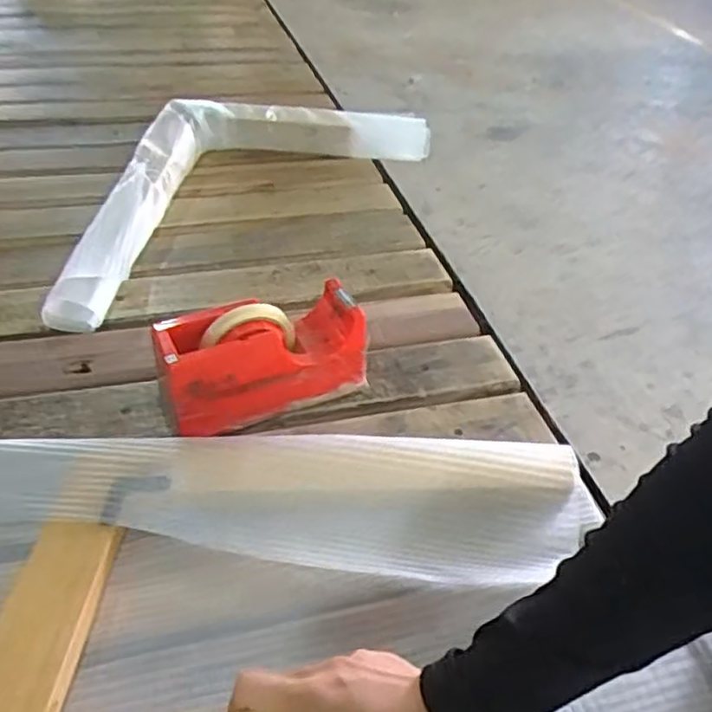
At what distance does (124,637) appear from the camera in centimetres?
52.2

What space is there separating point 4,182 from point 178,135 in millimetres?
278

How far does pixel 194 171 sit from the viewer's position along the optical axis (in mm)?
1113

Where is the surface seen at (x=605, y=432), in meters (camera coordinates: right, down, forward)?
(0.651, 0.200, 1.791)

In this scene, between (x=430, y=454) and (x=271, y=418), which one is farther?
(x=271, y=418)

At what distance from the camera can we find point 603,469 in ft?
5.623

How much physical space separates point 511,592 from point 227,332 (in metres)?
0.340

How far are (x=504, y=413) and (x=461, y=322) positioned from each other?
16.3cm

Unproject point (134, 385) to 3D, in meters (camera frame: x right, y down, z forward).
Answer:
(-0.235, 0.031, 0.728)

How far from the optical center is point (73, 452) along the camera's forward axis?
61.2cm

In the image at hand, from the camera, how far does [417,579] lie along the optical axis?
21.89 inches

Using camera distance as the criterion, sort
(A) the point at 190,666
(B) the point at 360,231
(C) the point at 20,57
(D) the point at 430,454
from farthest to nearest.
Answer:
(C) the point at 20,57, (B) the point at 360,231, (D) the point at 430,454, (A) the point at 190,666

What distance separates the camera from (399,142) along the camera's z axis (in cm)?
120.9

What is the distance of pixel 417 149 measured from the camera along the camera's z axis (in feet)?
4.008

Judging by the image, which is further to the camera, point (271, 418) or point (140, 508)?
point (271, 418)

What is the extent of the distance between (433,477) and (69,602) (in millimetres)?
312

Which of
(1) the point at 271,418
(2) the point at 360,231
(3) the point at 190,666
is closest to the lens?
(3) the point at 190,666

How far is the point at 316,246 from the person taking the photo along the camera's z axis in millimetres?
962

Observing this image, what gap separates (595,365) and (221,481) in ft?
5.418

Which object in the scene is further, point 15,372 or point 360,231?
point 360,231

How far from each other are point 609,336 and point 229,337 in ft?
5.888

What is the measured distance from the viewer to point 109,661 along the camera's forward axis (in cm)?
50.6

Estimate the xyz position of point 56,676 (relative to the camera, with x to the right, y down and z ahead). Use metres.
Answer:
(-0.205, 0.220, 0.469)
